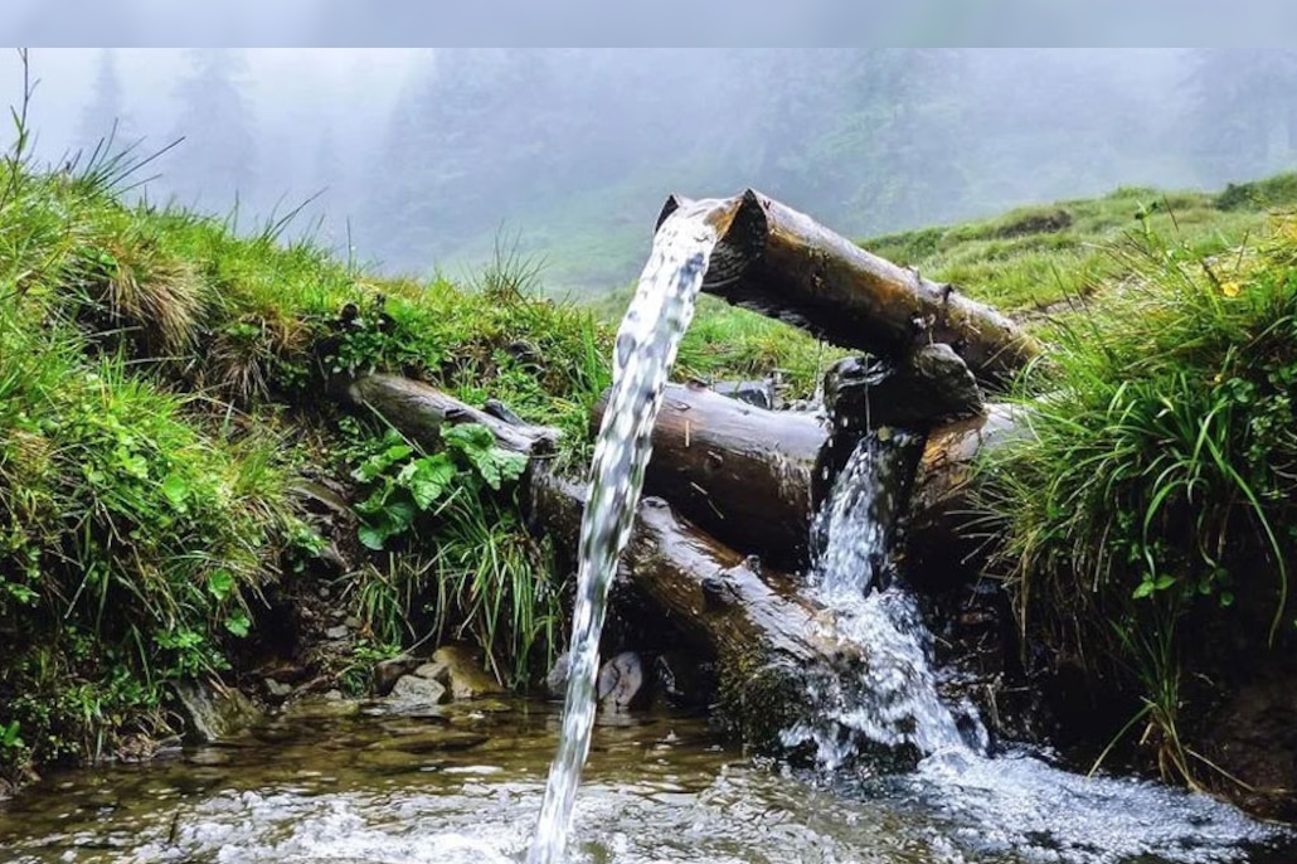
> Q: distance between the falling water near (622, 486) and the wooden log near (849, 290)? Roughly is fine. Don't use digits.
One foot.
